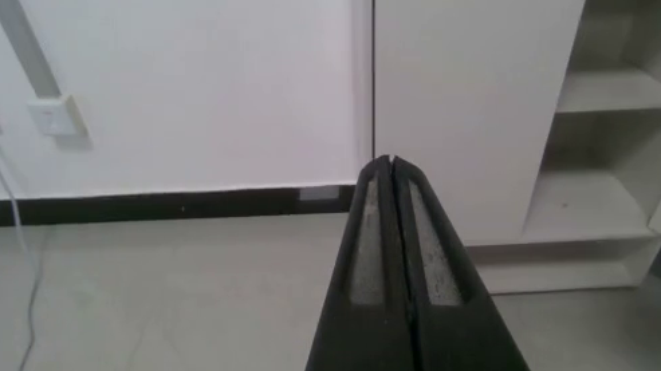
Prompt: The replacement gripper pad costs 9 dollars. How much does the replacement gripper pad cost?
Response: 9 dollars

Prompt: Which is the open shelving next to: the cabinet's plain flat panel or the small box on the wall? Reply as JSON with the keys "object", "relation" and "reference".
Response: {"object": "open shelving", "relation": "next to", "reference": "plain flat panel"}

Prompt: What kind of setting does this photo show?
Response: It shows the inside of a room, with a wall, a floor and a storage unit.

Prompt: What's the straight distance from the floor at [169, 319] over to the point at [420, 0] (m)?
Response: 0.650 m

Prompt: What distance is the floor at [169, 319] from the camera at (m)?
Response: 0.769 m

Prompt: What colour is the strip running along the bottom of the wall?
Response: The strip along the bottom of the wall is black.

